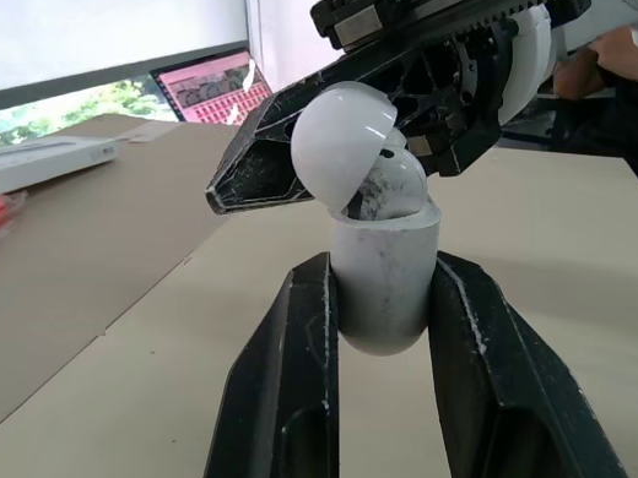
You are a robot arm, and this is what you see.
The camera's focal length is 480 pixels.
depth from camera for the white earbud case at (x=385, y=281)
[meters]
0.080 m
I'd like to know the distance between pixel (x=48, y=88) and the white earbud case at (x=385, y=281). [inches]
36.2 in
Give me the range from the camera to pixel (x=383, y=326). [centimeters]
8.3 cm
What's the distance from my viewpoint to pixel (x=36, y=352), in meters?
0.283 m
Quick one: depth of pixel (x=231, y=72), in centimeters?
110.5 cm
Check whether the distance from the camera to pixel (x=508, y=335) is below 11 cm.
yes
